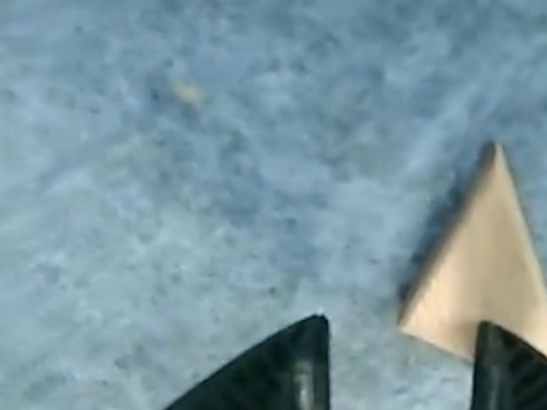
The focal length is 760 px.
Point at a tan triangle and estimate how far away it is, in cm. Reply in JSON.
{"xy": [488, 257], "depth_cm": 11.8}
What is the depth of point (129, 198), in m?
0.122
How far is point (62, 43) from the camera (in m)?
0.111
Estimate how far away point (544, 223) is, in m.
0.116
